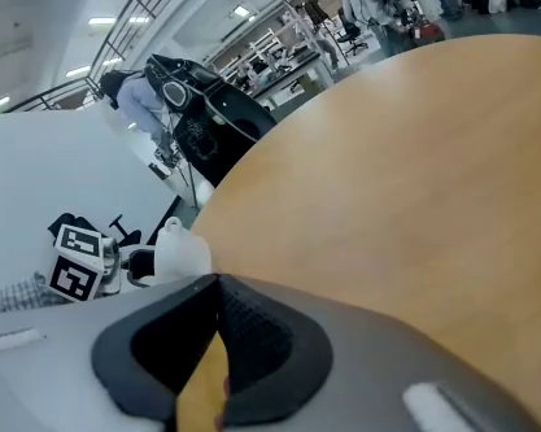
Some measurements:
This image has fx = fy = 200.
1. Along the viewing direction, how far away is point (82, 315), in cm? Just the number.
5.0
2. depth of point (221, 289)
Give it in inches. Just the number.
4.0
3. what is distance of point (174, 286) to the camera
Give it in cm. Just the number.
8.9
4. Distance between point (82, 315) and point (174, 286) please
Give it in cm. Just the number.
4.4
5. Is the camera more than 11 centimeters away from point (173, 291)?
no
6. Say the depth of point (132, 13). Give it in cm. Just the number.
176.4
